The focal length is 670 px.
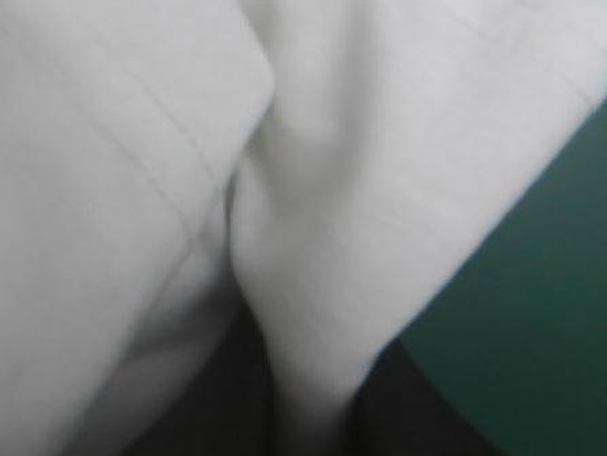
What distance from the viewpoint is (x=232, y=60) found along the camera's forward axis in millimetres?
108

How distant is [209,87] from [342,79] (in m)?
0.022

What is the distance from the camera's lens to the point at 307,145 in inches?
4.28

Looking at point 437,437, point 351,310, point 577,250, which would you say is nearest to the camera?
point 437,437

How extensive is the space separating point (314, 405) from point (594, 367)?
0.293 ft

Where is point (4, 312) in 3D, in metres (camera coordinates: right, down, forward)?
(-0.041, 0.012, 0.094)

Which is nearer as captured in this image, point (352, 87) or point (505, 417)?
point (352, 87)

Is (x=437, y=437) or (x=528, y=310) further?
(x=528, y=310)

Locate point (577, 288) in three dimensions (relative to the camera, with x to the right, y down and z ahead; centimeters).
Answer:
(6.2, 1.3, 15.3)

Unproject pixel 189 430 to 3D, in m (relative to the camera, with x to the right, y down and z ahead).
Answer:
(-0.013, 0.023, 0.079)

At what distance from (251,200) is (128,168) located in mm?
21

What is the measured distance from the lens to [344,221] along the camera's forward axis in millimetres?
103

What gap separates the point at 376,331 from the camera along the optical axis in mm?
101

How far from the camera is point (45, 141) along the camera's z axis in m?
0.098

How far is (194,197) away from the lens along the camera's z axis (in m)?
0.106

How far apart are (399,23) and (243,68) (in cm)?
2.7

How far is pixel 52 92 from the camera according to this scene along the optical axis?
0.100 metres

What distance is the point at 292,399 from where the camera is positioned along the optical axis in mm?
101

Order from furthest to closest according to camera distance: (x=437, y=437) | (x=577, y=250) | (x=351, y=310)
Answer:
(x=577, y=250)
(x=351, y=310)
(x=437, y=437)

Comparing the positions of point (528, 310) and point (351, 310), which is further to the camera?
point (528, 310)

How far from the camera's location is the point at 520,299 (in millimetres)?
153

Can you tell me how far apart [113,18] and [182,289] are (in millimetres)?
44

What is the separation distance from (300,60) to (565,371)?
0.099 m
